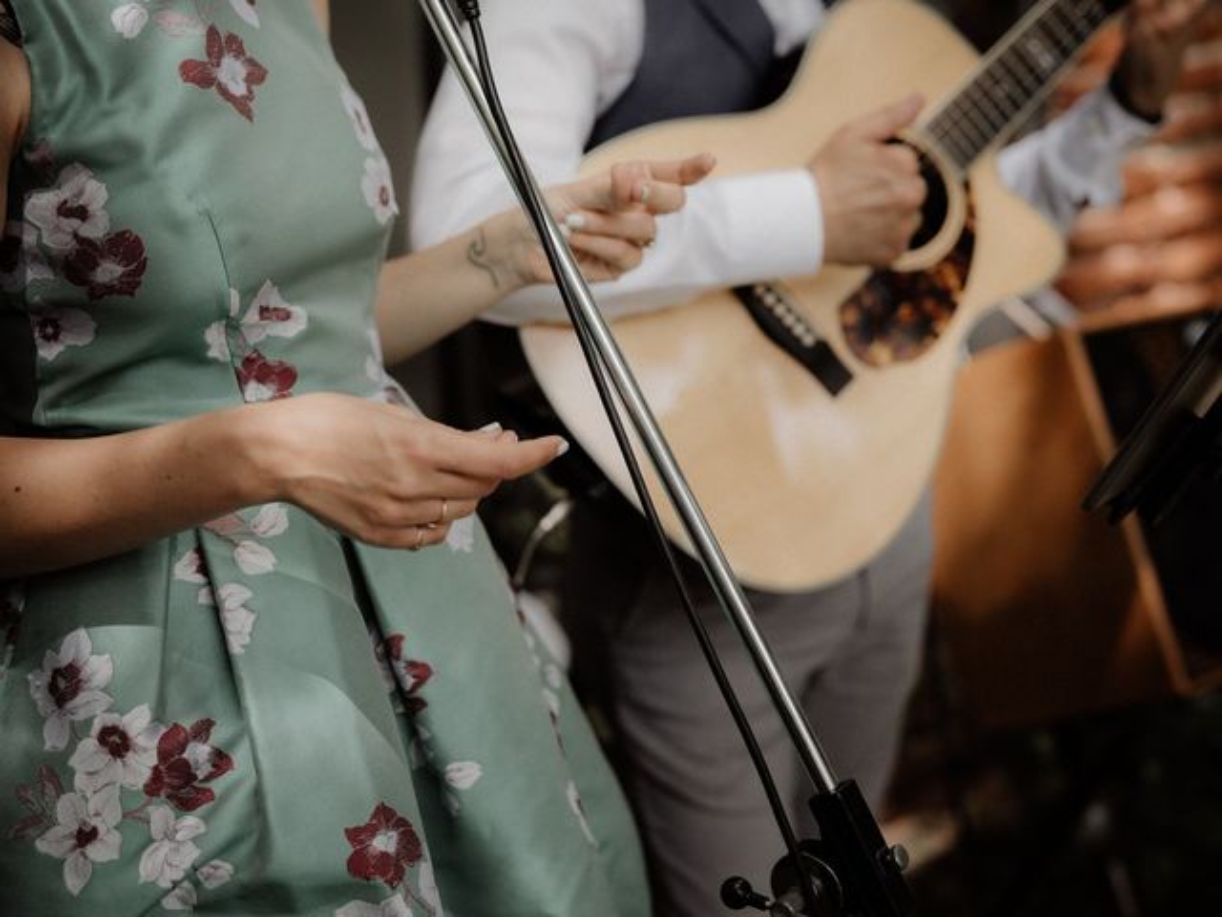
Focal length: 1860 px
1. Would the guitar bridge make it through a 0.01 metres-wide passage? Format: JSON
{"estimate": false}
